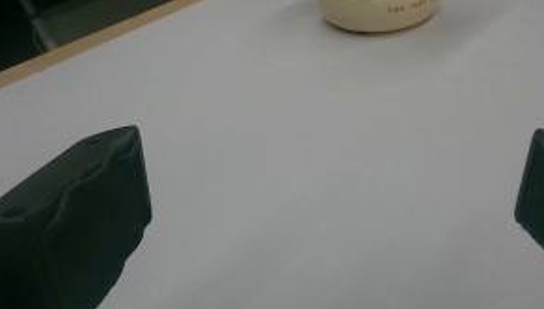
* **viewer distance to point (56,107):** 31.3 centimetres.
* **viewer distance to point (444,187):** 18.4 centimetres.
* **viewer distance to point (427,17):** 31.5 centimetres.
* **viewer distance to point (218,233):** 18.8 centimetres.
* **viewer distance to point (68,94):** 32.6 centimetres.
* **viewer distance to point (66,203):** 6.9 centimetres.
